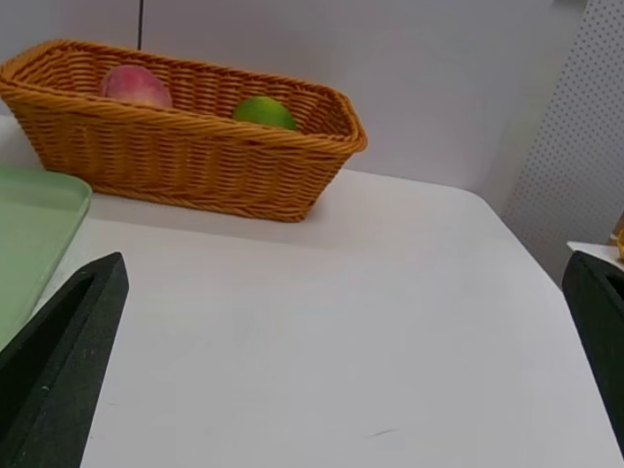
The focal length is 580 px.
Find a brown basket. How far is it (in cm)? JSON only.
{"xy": [177, 156], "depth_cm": 45.5}
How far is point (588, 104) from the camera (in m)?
1.42
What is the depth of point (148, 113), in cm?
41.6
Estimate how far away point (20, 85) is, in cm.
40.8
